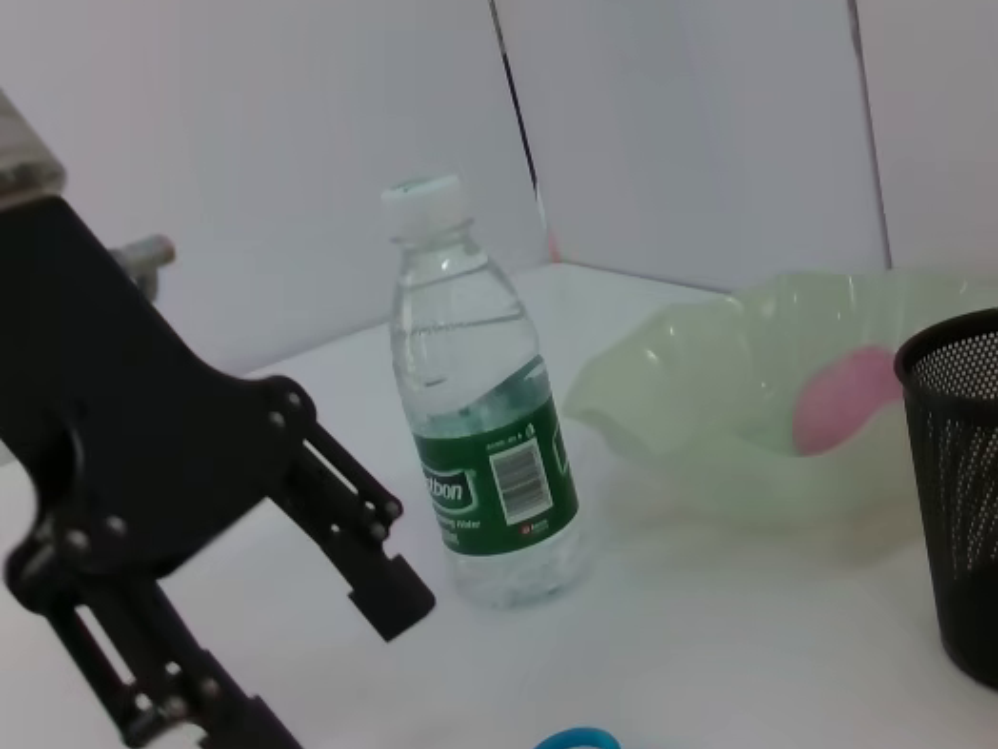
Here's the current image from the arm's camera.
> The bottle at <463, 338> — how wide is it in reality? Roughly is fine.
6 centimetres
